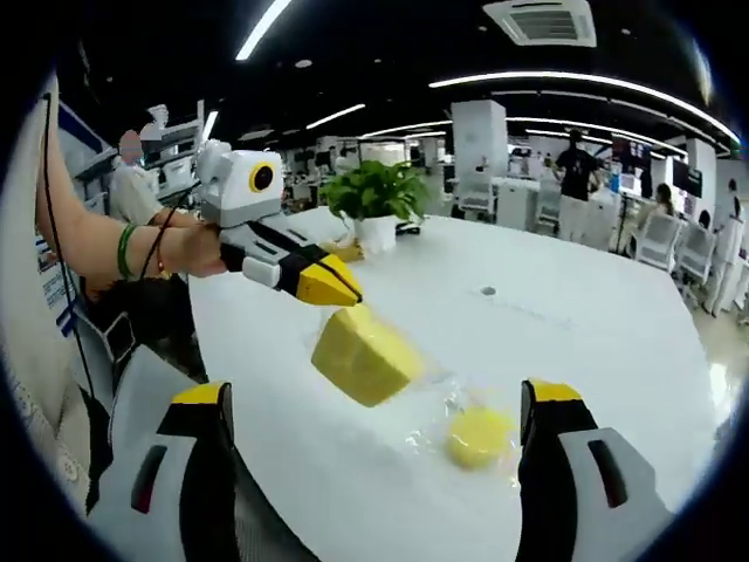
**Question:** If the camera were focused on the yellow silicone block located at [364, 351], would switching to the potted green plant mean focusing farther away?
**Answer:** Yes.

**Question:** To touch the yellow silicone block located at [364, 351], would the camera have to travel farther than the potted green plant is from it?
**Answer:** No.

